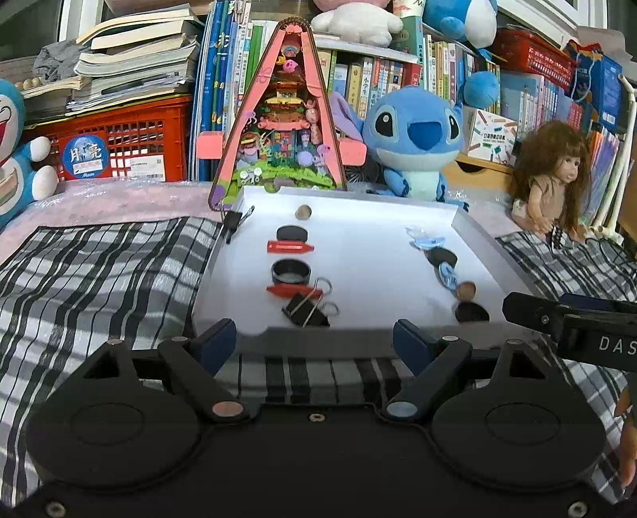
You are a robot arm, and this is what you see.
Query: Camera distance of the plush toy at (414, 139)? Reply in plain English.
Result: From where the picture was taken, the plush toy at (414, 139) is about 0.345m away.
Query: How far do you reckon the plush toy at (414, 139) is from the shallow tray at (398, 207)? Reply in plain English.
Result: The real-world distance between the plush toy at (414, 139) and the shallow tray at (398, 207) is approximately 0.092m.
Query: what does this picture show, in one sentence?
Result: A black gripper in front of a white tray of small objects on a checked cloth, with toys and books behind it.
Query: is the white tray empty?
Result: No, it holds several small items.
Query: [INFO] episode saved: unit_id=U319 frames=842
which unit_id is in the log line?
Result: U319
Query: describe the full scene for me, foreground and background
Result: A black gripper is in the foreground, facing a white tray of small black, red, brown and light blue items on a black-and-white checked cloth. Behind the tray are a pink triangular toy house, plush toys and a long-haired doll. Shelves of books, stacked papers and red baskets fill the back.
